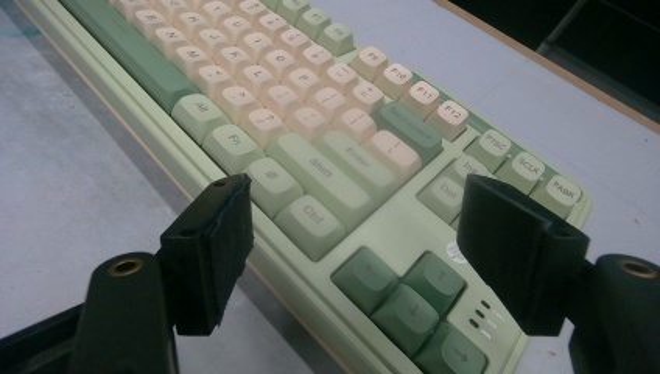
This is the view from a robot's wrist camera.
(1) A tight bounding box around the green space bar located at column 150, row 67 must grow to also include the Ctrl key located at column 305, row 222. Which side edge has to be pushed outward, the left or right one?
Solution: right
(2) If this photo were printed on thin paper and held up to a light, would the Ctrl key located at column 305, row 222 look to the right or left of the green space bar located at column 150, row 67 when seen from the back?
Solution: left
